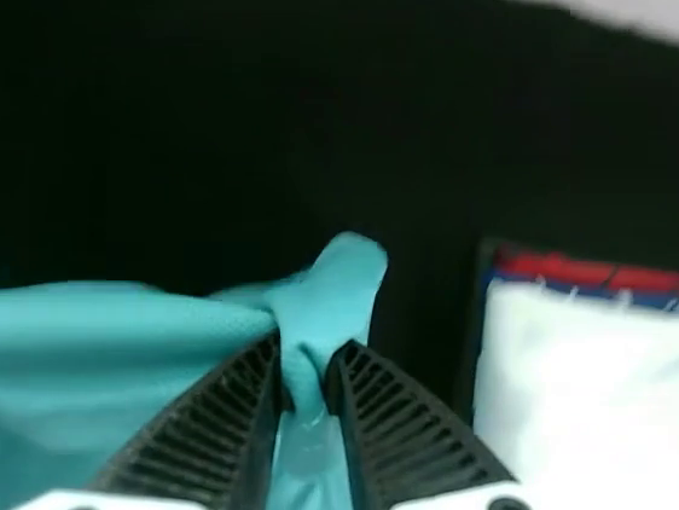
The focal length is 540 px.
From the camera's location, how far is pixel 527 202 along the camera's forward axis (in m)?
0.295

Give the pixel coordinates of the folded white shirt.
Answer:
(604,381)

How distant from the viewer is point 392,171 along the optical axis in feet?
0.962

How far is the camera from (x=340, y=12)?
1.019 ft

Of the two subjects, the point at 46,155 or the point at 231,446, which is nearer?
the point at 231,446

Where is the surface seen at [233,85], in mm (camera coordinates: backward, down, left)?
(-296, -91, 57)

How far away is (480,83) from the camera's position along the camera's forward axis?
0.310 meters

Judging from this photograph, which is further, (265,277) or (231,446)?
(265,277)

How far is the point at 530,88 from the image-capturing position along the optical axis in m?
0.312

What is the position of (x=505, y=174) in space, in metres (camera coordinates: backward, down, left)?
(-0.298, -0.044, -0.091)

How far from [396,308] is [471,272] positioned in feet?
0.147

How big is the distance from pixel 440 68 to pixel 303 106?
8.2cm

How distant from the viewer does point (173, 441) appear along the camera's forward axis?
0.095 metres

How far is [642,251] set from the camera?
293 millimetres

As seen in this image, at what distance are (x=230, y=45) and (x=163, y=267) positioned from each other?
0.416ft

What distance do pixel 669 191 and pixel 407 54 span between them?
0.167 meters

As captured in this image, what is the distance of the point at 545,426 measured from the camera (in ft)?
0.691

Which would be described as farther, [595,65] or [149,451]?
[595,65]
